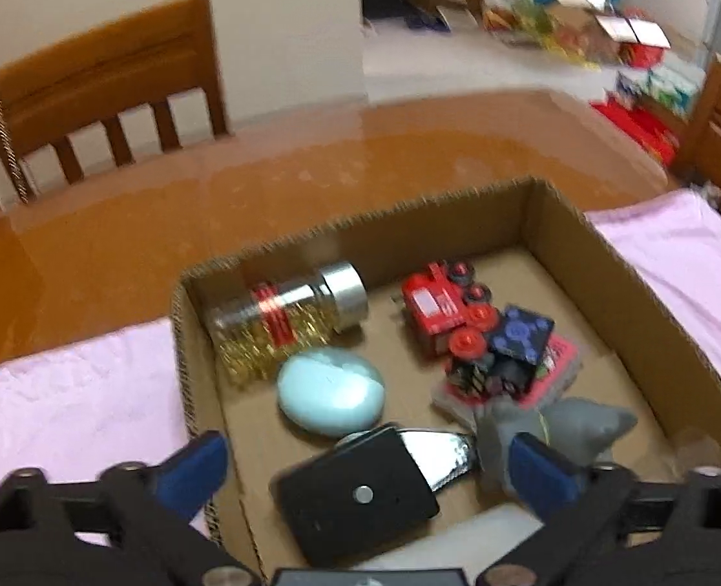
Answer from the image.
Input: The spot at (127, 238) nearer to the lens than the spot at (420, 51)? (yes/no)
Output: Yes
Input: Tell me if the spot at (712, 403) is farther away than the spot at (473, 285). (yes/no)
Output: No
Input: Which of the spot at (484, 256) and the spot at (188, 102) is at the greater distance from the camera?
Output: That would be the spot at (188, 102).
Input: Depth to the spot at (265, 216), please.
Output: The depth is 40.1 centimeters.
